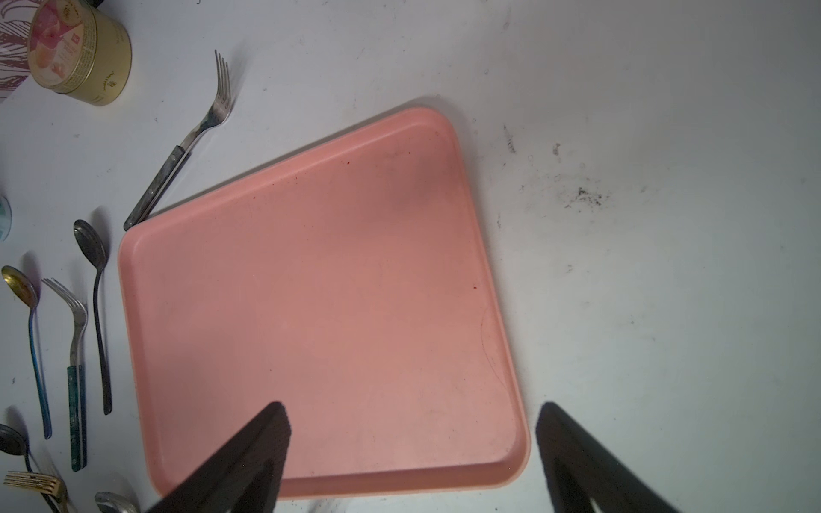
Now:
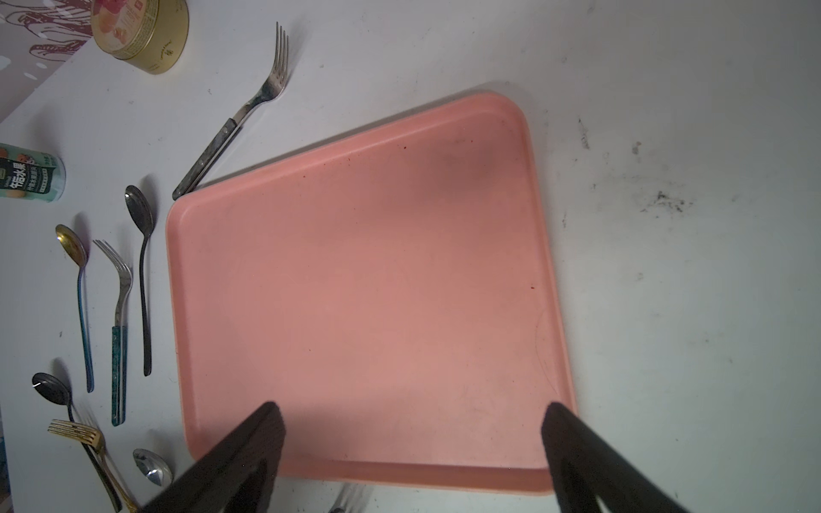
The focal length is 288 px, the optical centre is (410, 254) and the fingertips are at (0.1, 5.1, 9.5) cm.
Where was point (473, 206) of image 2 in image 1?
[416, 214]
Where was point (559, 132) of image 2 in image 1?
[488, 139]
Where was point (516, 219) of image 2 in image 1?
[456, 224]
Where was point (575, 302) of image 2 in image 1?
[514, 297]
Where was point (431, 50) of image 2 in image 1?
[367, 69]
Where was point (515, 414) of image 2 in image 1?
[469, 411]
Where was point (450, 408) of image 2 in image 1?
[409, 413]
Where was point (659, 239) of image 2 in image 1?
[582, 232]
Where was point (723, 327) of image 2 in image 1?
[644, 309]
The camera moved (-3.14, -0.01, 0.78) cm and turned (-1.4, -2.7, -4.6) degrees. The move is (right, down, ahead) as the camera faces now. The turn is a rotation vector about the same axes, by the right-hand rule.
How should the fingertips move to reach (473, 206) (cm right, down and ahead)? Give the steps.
In image 1: (416, 214)
Lens distortion: small
Corrected for the turn = (416, 214) rotated by (1.4, 2.7, 4.6) degrees = (433, 208)
Shift in x = 433 - 473 = -40 px
Pixels from centre = 433 - 410 = 23 px
Depth = (focal length · move right - pixels from centre · move ahead) / shift = (288 · (-3.14) - 23 · 0.78) / (-40) = (-904.32 - 17.94) / (-40) = -922.26 / (-40) = 23.1 cm
Right of the camera ≈ 5.1 cm
Down from the camera ≈ -3.6 cm
Offset = (right, down, depth) - fingertips = (5.1, -3.6, 23.1) - (0.1, 5.1, 9.5) = (5.0, -8.7, 13.6) cm
Between the fingers? no
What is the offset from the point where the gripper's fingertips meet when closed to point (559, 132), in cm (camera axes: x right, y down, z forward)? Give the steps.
In image 1: (488, 139)
Lens distortion: small
Corrected for the turn = (488, 139) rotated by (1.4, 2.7, 4.6) degrees = (513, 136)
Shift in x = 513 - 559 = -46 px
Pixels from centre = 513 - 410 = 103 px
Depth = (focal length · move right - pixels from centre · move ahead) / shift = (288 · (-3.14) - 103 · 0.78) / (-46) = (-904.32 - 80.34) / (-46) = -984.66 / (-46) = 21.4 cm
Right of the camera ≈ 11.1 cm
Down from the camera ≈ -8.4 cm
Offset = (right, down, depth) - fingertips = (11.1, -8.4, 21.4) - (0.1, 5.1, 9.5) = (11.0, -13.5, 11.9) cm
Between the fingers? no
